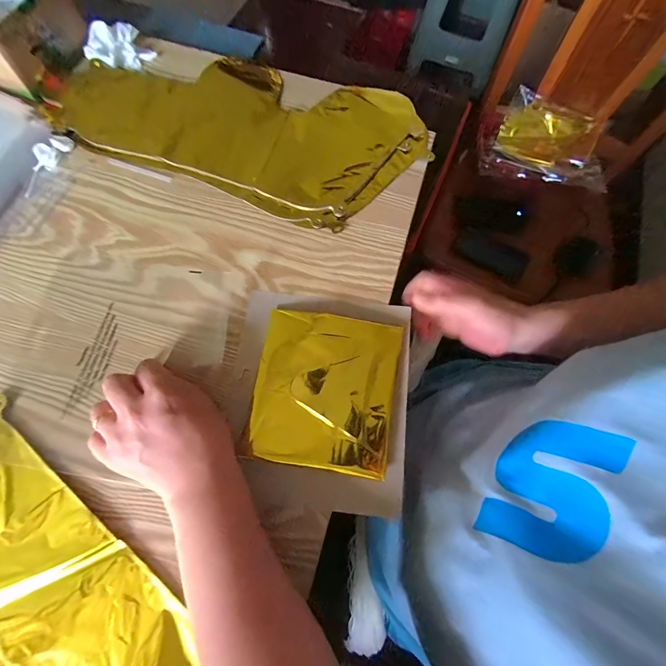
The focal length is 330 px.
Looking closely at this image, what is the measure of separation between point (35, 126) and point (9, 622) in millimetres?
498

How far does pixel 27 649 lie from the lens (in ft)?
0.801

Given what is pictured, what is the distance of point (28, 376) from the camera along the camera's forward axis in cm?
31.1

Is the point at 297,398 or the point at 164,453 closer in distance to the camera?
the point at 164,453

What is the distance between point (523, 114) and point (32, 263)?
1021 millimetres

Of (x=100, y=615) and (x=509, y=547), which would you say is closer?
(x=509, y=547)

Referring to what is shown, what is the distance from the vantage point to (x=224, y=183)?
38.2 centimetres

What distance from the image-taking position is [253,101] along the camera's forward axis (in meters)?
0.424

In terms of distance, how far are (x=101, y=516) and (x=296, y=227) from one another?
12.62 inches

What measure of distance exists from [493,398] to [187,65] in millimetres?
556

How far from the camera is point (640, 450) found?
16.5cm

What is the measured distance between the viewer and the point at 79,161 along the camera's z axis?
0.391 m

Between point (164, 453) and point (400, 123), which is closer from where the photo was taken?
point (164, 453)

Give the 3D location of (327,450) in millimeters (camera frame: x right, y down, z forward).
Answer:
(-5, 100, 285)

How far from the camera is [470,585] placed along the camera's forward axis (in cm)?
18.8

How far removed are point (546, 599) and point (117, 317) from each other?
0.384m

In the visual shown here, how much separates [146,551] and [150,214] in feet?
1.080

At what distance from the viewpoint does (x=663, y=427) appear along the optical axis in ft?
0.537

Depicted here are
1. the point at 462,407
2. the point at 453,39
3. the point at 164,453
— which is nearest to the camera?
the point at 164,453

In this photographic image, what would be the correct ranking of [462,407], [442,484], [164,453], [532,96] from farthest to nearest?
[532,96] > [462,407] > [442,484] > [164,453]

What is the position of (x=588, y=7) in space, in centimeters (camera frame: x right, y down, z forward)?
(61.0, -77.7, 79.5)

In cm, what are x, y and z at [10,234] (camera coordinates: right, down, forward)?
(-35.0, -10.7, 36.1)

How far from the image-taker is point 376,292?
13.65 inches
